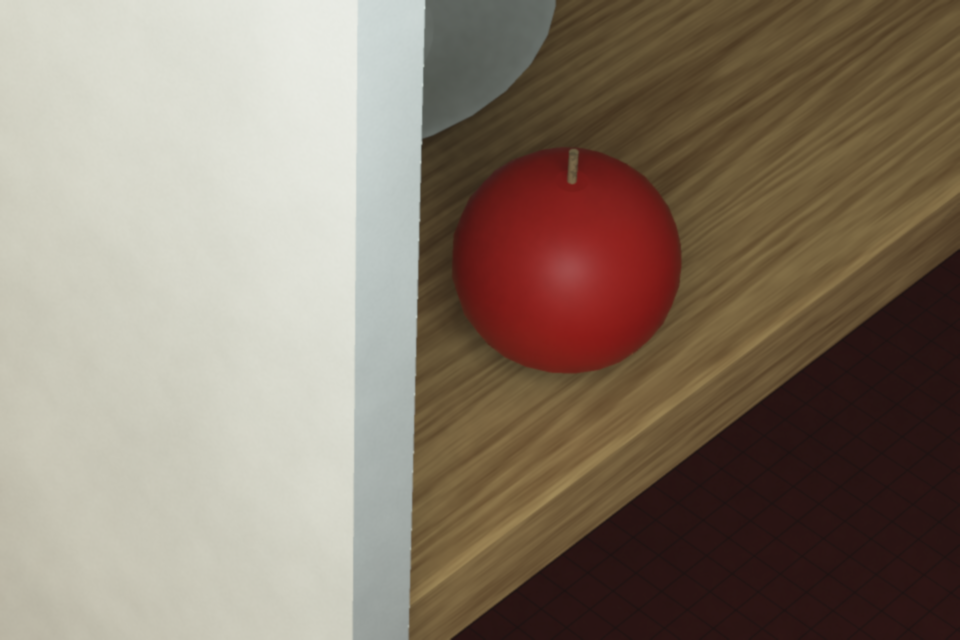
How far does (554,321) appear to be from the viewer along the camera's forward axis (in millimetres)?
864

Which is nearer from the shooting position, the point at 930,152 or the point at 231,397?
the point at 231,397

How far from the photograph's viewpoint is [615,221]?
0.86 m

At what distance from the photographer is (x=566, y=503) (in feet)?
2.88

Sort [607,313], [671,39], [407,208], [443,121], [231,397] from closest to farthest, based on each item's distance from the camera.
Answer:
[407,208] < [231,397] < [607,313] < [443,121] < [671,39]

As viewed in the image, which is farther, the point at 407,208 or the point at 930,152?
the point at 930,152

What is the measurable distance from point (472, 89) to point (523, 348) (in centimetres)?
11.6

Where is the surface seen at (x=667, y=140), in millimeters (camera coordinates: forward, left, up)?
(973, -56, 54)

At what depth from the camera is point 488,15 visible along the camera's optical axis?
99.4 centimetres

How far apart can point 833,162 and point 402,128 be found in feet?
0.95

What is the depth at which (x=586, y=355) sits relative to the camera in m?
0.87

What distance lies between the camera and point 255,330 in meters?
0.76

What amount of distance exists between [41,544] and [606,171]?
18.9cm

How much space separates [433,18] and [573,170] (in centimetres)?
15.4

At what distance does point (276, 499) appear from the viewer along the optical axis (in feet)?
2.61

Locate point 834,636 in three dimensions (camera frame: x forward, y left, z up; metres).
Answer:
(1.920, -0.209, -0.186)

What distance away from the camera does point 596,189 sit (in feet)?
2.85

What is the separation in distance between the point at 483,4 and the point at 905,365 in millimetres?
1129

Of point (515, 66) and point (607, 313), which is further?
point (515, 66)

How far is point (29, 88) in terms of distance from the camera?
783 millimetres

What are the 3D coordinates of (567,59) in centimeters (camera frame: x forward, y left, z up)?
(99.9, -2.7, 8.0)

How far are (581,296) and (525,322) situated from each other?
0.056 ft

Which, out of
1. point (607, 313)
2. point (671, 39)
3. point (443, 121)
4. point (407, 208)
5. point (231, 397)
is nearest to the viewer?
point (407, 208)
